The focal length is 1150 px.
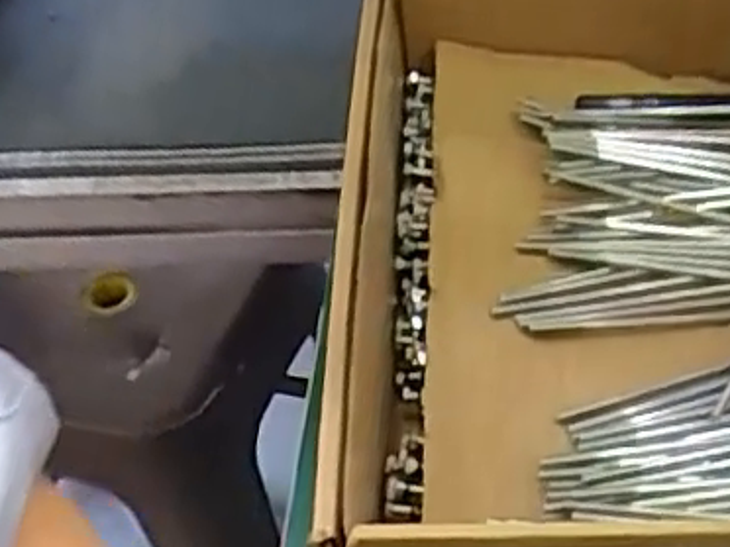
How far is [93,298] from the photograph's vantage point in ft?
3.382

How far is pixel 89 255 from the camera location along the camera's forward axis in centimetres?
73.3

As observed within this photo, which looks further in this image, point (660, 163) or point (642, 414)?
point (660, 163)

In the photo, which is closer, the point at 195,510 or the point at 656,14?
the point at 656,14

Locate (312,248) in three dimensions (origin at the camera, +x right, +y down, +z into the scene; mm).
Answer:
(-30, -15, 691)

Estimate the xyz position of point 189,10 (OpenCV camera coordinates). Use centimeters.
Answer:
(-15.0, -22.7, 101.4)

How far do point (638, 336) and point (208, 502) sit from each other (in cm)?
59.8

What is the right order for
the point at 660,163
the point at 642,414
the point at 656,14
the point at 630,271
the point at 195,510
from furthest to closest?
the point at 195,510, the point at 656,14, the point at 660,163, the point at 630,271, the point at 642,414

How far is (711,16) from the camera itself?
629 millimetres

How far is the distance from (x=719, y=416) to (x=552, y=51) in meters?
0.270

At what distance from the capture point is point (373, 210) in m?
0.557

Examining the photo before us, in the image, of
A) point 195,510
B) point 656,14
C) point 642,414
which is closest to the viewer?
point 642,414

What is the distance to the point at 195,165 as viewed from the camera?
69.4 centimetres

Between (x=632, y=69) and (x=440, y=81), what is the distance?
11.4 centimetres

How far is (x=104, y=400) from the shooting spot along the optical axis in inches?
40.01

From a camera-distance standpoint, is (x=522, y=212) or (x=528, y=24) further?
(x=528, y=24)

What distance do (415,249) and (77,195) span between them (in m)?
0.241

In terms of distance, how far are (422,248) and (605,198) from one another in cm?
9.2

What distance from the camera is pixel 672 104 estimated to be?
595mm

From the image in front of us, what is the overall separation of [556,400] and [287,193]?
0.748 feet

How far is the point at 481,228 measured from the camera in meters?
0.534

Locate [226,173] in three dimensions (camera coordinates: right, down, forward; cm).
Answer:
(-8.0, -5.8, 68.2)

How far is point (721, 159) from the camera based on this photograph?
57.4cm
